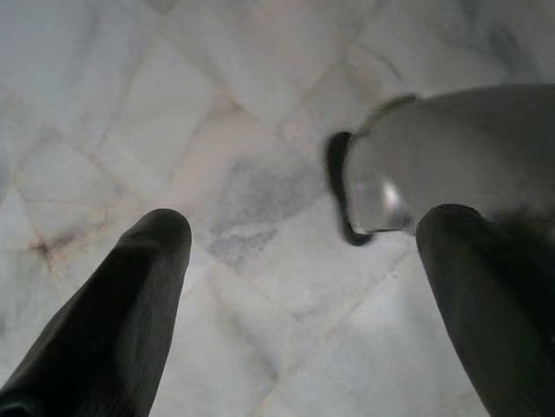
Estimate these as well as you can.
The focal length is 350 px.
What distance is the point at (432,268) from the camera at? About 9.4 cm.
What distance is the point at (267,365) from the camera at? About 63.6 cm.
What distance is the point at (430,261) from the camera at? About 9.5 cm.
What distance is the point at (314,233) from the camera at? About 59.0 cm.
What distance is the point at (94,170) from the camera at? About 60.7 cm.
